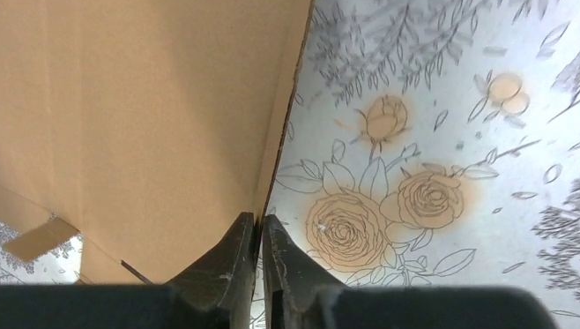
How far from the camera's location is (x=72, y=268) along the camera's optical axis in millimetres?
266

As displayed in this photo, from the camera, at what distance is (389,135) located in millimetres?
169

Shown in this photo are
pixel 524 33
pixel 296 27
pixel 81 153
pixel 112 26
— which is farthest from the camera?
pixel 81 153

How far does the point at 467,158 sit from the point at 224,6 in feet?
0.412

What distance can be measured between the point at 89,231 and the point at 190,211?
9.0 cm

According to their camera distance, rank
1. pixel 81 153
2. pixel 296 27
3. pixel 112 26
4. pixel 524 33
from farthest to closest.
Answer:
pixel 81 153
pixel 112 26
pixel 296 27
pixel 524 33

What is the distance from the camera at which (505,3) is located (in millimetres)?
144

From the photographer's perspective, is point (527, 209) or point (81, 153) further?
point (81, 153)

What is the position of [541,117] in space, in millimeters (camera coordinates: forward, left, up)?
(149, -93, 17)

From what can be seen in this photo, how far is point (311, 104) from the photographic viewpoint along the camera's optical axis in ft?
0.580

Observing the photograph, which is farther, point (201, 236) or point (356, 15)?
point (201, 236)

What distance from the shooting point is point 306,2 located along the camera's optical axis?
0.163 metres

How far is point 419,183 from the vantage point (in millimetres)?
170

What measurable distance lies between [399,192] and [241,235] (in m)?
0.085

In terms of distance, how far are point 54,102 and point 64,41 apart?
41 mm

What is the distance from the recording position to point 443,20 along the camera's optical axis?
152mm

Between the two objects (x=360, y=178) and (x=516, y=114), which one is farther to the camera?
(x=360, y=178)

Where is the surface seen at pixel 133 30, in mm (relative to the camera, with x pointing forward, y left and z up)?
(199, 84, 72)

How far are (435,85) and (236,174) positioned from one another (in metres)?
0.101

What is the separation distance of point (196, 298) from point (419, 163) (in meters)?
0.125

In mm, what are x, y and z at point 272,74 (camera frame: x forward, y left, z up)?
(176, 8, 41)

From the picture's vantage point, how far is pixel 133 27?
0.652 ft

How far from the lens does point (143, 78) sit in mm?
204
